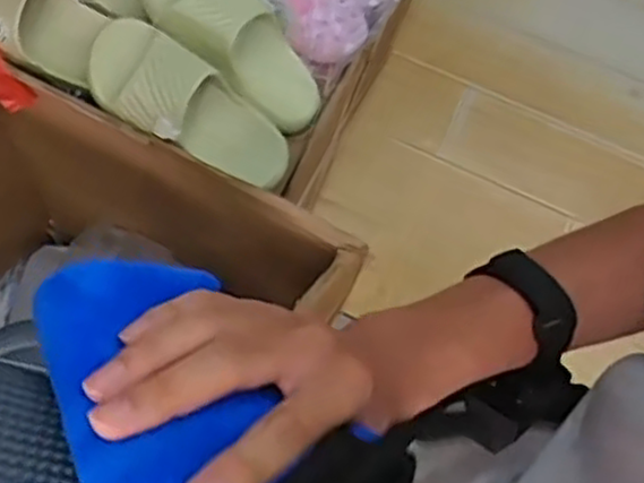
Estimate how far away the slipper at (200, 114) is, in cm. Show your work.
Edges: (91, 46), (288, 164)
Real size across the line of sight ≈ 23.2 cm
Size in pixels = √((288 − 91)² + (164 − 46)²) = 230 px
Focal length ≈ 790 px
Distance = focal length × real size / size in pixels = 790 × 23.2 / 230 = 79.7 cm
